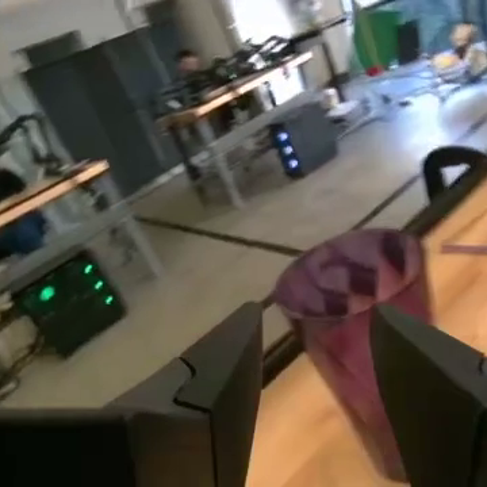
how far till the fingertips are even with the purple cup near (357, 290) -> ~17.5cm.
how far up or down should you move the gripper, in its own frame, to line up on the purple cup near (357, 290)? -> Down: 7.4cm.
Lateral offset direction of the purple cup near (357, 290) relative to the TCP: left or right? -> Right.
